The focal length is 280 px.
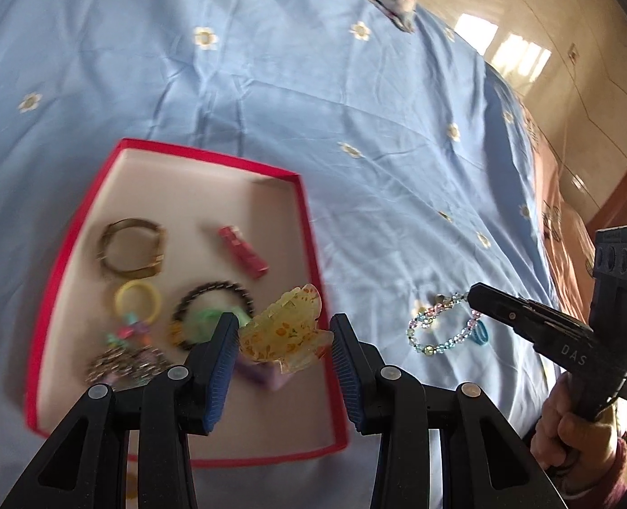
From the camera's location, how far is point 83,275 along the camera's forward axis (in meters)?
0.161

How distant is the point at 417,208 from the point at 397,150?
0.554 feet

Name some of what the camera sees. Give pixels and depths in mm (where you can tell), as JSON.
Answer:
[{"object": "gold bangle", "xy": [131, 247]}, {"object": "red box", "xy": [309, 242], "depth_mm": 264}, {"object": "yellow translucent butterfly hair clip", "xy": [285, 330], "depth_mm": 106}, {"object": "pastel beaded bracelet", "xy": [436, 328]}]

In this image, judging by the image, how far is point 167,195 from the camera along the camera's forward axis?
0.801 feet

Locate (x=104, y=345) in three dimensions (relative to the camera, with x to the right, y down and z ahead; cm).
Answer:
(-14.2, 6.5, 14.4)

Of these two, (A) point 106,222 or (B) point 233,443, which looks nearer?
(B) point 233,443

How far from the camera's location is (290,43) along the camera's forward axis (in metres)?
0.409

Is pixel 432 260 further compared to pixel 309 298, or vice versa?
pixel 432 260

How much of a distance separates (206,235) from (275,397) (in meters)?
0.153

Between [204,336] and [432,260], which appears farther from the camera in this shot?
[432,260]

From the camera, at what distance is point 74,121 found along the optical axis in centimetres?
25.6

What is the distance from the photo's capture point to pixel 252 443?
6.09 inches

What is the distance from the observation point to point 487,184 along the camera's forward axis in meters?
0.651

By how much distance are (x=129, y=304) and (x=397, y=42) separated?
68.6cm

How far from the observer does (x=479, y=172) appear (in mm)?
642

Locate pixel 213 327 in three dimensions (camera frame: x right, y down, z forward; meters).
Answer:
(-0.075, 0.056, 0.195)

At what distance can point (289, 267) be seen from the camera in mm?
263

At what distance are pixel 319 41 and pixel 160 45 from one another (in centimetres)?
29.8
